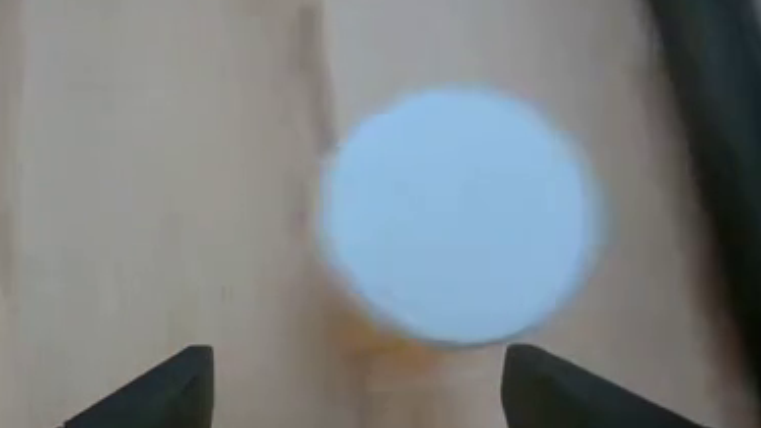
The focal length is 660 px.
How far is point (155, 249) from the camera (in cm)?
17.6
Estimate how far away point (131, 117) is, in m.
0.187
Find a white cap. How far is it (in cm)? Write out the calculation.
Position in the image: (460, 215)
Opposite edges: (364, 122), (552, 311)
Apparent size = sqrt((552 - 364)^2 + (311 - 122)^2) = 267 px
Physical size: about 4.4 cm
Distance from the camera = focal length * physical size / apparent size = 660 * 4.4 / 267 = 10.9 cm
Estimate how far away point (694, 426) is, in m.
0.075
